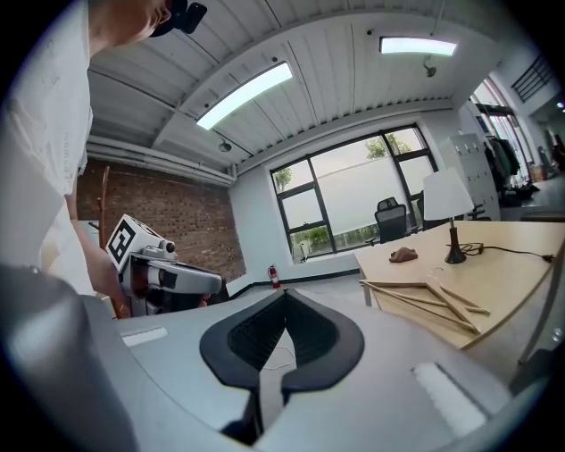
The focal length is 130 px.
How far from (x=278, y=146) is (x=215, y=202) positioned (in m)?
1.808

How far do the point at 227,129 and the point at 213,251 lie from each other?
7.108 feet

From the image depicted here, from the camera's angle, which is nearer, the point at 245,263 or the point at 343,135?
the point at 343,135

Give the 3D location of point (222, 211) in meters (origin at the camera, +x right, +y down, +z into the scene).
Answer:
(-1.350, -0.329, 2.897)

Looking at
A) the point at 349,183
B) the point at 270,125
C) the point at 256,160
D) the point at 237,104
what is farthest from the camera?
the point at 256,160

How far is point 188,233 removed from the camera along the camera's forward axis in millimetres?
2036

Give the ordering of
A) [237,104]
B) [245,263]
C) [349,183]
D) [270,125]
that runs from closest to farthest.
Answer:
[237,104] → [270,125] → [349,183] → [245,263]

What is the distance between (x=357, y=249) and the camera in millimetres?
2390

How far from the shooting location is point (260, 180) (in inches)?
114.22

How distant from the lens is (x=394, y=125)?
74.12 inches

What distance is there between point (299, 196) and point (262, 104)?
1.826m

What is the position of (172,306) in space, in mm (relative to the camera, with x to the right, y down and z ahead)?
(-156, 115, 145)

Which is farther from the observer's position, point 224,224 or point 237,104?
point 224,224

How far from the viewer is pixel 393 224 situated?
1686mm

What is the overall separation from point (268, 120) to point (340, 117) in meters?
1.401

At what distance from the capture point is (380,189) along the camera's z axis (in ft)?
7.310

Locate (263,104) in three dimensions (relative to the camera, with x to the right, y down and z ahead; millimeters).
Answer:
(-279, -1737, 1518)

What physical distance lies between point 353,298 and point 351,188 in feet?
6.543

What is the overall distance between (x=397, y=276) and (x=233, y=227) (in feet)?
10.264

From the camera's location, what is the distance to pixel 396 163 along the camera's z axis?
2012mm

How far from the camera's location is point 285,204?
9.752ft

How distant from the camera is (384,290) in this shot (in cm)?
37.3

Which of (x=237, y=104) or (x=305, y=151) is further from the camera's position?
(x=305, y=151)
